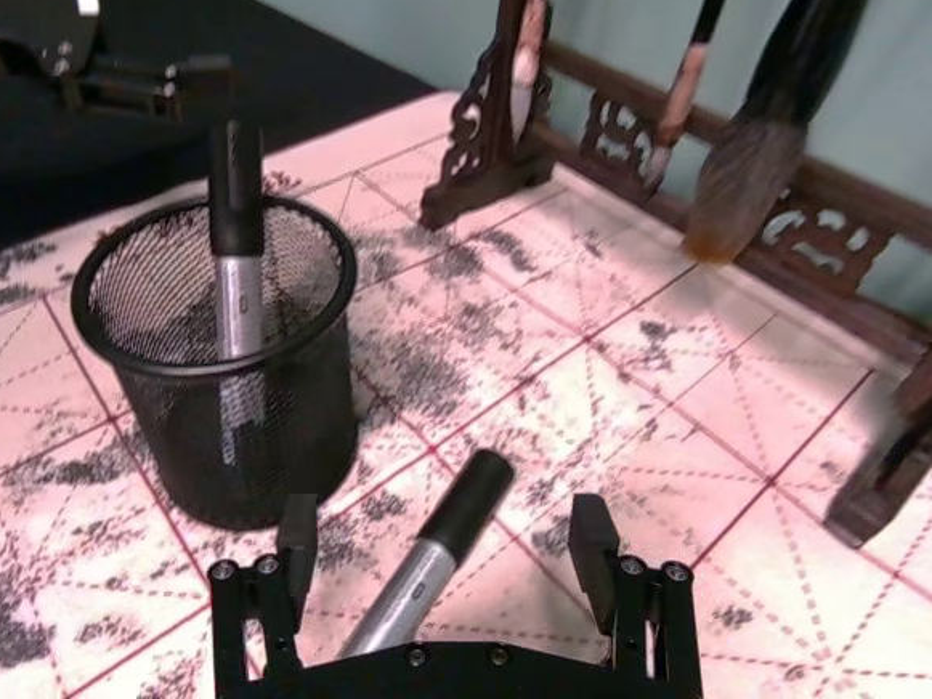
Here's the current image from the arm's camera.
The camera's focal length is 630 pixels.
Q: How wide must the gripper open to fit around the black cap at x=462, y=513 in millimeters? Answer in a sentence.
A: The real width of the black cap at x=462, y=513 is roughly 18 millimeters.
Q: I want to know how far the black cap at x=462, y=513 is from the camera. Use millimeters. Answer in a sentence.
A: Along the camera's viewing axis, the black cap at x=462, y=513 is 235 millimeters out.
